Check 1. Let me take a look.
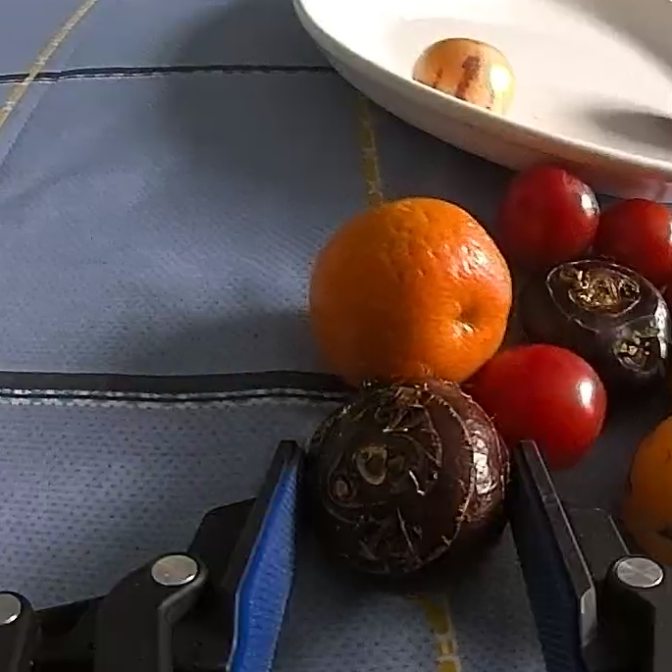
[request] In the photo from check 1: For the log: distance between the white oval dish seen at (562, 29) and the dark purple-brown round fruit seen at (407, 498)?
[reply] 31.0 cm.
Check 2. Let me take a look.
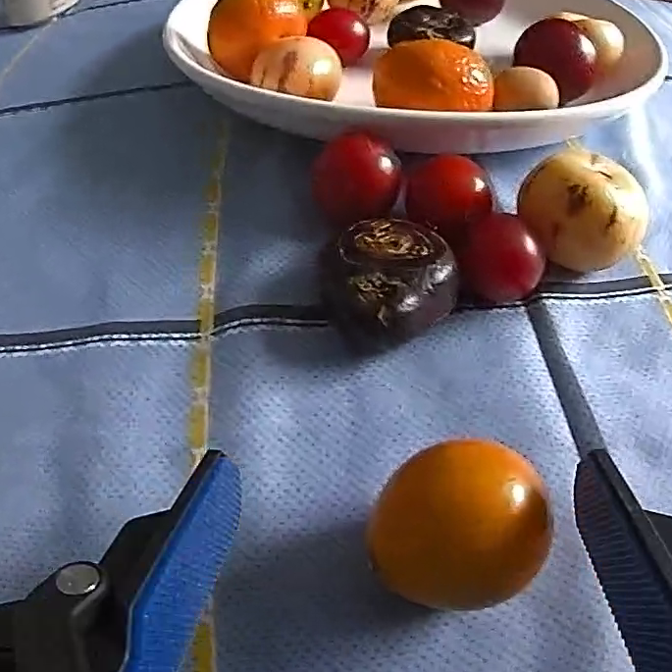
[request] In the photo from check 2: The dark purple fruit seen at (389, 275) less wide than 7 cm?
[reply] Yes.
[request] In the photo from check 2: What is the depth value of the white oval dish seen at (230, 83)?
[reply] 20.9 cm.
